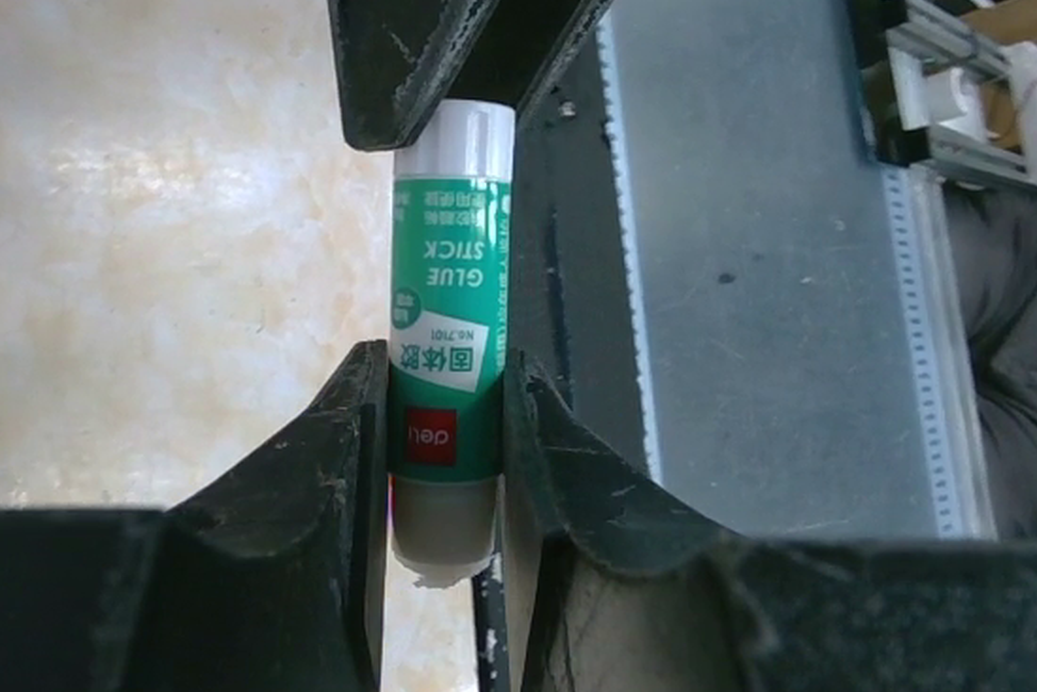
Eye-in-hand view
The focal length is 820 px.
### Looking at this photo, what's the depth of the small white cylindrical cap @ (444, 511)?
about 12.8 centimeters

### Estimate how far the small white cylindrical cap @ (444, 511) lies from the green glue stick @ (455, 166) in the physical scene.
about 5.4 centimeters

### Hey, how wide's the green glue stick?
about 1.9 centimeters

